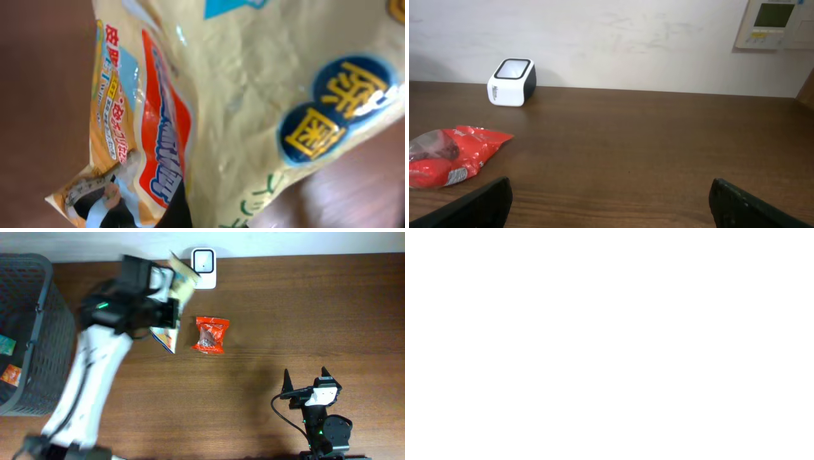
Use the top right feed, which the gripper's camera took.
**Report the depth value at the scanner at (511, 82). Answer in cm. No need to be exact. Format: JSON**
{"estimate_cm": 49}

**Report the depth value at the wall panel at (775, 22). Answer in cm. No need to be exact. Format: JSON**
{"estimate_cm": 55}

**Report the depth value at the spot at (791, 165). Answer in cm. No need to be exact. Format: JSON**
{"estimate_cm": 36}

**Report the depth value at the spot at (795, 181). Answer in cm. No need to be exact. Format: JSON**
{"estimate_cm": 33}

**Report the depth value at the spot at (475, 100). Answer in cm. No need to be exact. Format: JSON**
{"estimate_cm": 53}

